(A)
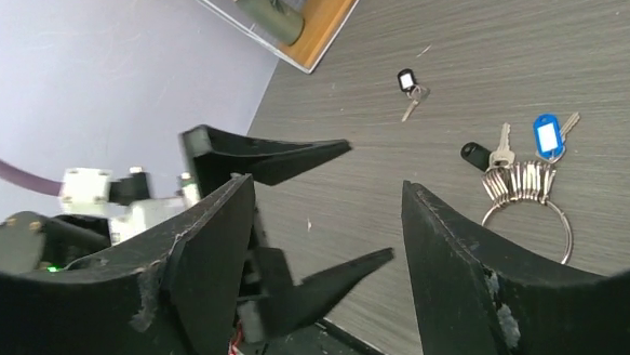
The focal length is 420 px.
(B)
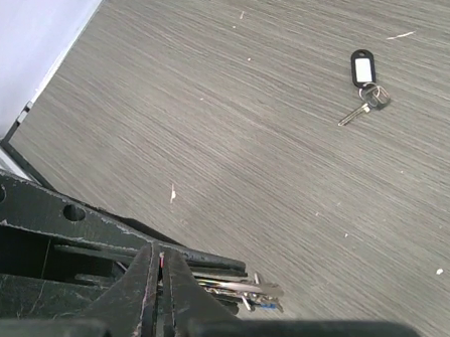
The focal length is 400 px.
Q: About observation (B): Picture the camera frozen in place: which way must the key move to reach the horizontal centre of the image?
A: left
